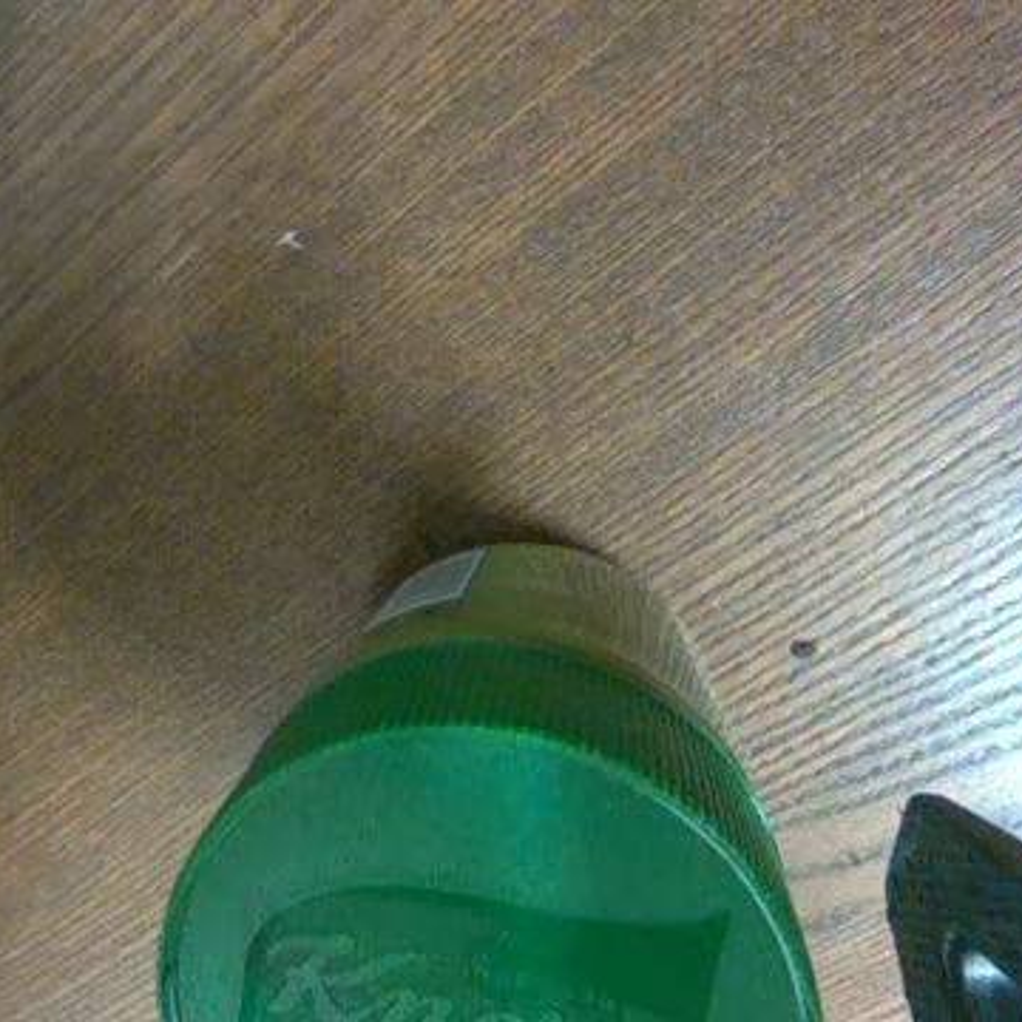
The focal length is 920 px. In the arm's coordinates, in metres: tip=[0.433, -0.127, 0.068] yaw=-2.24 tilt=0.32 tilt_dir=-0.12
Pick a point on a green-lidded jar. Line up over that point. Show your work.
Green-lidded jar: pixel (486, 855)
Spot straight below the gripper: (415, 846)
Gap right in the picture: about 0.007 m
Gap up in the picture: about 0.002 m
Picture right, in the arm's axes = (cos(yaw), sin(yaw)) = (cos(-2.24), sin(-2.24)) = (-0.620, -0.784)
Picture up, in the arm's axes = (-sin(yaw), cos(yaw)) = (0.784, -0.620)
Move = gap right * picture right + gap up * picture up = 0.007 * (-0.620, -0.784) + 0.002 * (0.784, -0.620) = (-0.003, -0.007) m
New position = tip + move = (0.433, -0.127) + (-0.003, -0.007) = (0.430, -0.134) m
Length of the move = sqrt((-0.003)^2 + (-0.007)^2) = 0.008 m
Lined up before moving (within 0.02 m)? 0.008 < 0.02, so yes
